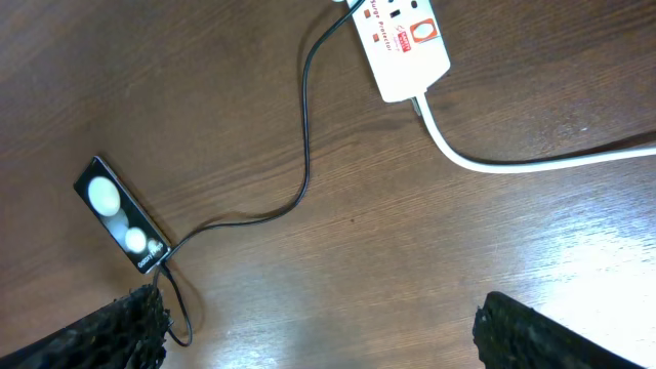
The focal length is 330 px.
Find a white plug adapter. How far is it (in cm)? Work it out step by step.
Location: (395, 22)
Edges: (367, 57), (439, 30)
Size in pixels = sqrt((439 - 367)^2 + (57 - 30)^2) = 77 px
Actual size ≈ 6.6 cm
Distance from the camera = focal length * actual size / size in pixels = 330 * 6.6 / 77 = 28.3 cm
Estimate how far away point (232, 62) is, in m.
0.371
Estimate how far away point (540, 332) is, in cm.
7.0
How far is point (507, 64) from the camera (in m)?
0.299
